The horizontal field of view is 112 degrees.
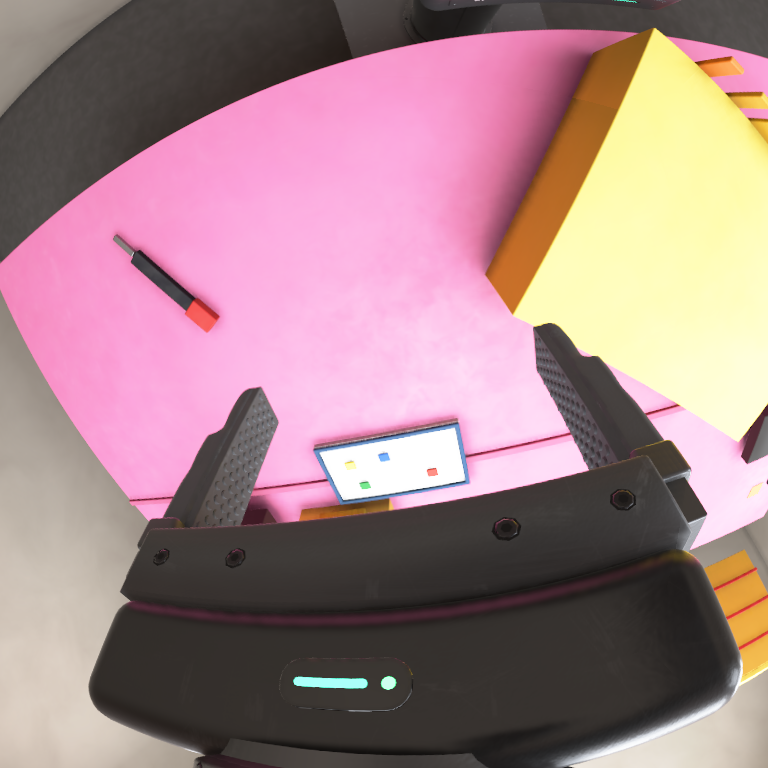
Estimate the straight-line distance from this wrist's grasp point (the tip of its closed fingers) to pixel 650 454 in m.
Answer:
0.100

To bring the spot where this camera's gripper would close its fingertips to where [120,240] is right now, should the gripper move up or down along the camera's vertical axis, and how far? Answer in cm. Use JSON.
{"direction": "up", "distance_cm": 20.4}

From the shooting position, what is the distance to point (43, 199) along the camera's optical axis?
1043 mm

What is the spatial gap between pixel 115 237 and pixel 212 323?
204 mm

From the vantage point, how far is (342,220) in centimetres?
44.9

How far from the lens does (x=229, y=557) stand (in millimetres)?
67

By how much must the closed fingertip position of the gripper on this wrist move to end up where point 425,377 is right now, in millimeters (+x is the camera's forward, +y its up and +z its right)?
(410, 7, 55)

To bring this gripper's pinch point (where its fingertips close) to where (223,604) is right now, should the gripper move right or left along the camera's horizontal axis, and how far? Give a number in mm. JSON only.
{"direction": "left", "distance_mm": 34}

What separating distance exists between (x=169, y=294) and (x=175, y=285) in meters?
0.018

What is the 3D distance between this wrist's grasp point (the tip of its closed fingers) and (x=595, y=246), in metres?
0.283

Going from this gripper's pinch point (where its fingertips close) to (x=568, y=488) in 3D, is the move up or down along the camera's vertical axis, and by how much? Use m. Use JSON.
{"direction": "down", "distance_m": 0.021}

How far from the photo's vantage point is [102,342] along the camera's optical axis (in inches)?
21.57

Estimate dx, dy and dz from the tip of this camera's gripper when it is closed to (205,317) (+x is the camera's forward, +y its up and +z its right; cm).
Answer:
(35.1, 9.1, -25.5)

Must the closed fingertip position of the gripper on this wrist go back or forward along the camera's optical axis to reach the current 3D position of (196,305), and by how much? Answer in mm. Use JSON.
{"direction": "forward", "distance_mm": 341}

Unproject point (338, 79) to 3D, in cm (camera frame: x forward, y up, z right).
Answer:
(35.4, 35.0, -5.2)

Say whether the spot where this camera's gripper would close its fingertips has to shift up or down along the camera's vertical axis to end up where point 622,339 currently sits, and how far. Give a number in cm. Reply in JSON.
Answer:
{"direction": "up", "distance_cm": 4.5}

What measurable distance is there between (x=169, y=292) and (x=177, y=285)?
0.016 metres

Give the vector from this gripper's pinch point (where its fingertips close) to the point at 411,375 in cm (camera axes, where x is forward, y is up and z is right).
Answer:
(40.9, 1.0, 3.5)

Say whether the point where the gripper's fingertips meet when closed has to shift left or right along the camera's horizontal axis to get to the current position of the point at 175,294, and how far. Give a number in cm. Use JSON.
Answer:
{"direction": "left", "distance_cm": 30.0}

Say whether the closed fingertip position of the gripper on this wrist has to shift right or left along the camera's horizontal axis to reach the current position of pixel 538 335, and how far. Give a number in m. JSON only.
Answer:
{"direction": "right", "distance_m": 0.051}
